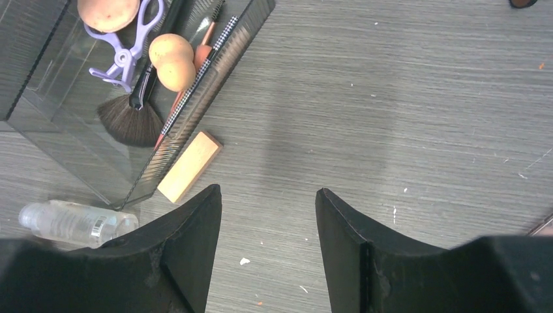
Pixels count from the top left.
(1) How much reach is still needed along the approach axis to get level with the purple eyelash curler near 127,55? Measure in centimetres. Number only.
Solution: 17
